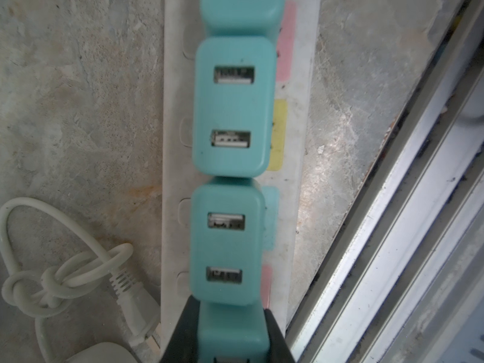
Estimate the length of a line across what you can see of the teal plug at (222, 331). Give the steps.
Physical size ≈ 2.2 cm
Opposite edges: (197, 331), (267, 331)
Size in pixels = 267 - 197 = 70 px
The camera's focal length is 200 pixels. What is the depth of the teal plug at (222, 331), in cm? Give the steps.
Depth = focal length × physical size / size in pixels = 200 × 2.2 / 70 = 6.3 cm
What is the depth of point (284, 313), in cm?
12.0
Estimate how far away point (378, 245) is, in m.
0.137
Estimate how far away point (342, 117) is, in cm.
13.0
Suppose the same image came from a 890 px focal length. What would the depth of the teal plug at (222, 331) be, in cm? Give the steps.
Depth = focal length × physical size / size in pixels = 890 × 2.2 / 70 = 28.0 cm
